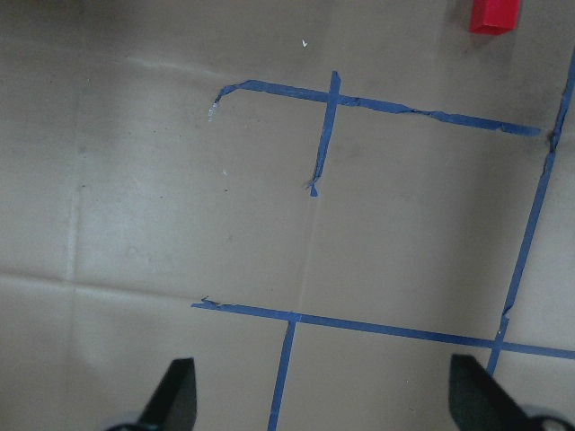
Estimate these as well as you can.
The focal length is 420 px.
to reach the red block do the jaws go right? yes
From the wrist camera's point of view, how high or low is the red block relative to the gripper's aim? up by 8.4 inches
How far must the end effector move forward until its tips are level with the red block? approximately 9.7 inches
